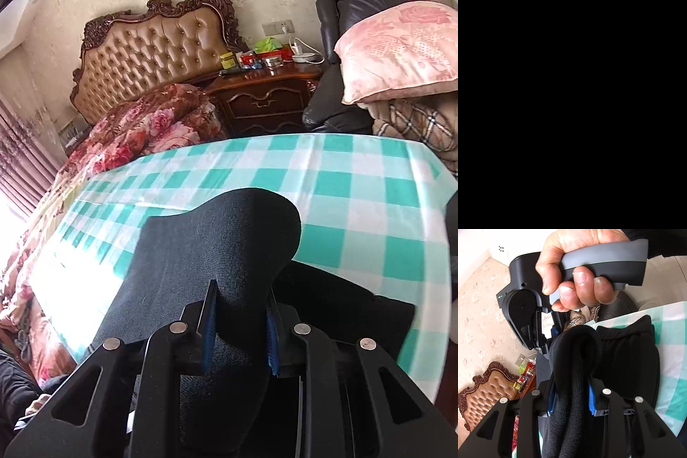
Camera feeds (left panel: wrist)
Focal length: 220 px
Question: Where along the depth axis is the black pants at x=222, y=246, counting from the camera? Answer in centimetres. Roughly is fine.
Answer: 14 cm.

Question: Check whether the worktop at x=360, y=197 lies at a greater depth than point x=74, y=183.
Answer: No.

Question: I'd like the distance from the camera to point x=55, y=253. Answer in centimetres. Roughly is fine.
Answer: 61 cm.

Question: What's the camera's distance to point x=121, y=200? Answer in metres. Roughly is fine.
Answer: 0.57 m.

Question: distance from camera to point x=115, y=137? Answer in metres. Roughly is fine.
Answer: 1.22 m.

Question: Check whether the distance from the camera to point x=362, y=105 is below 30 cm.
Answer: No.

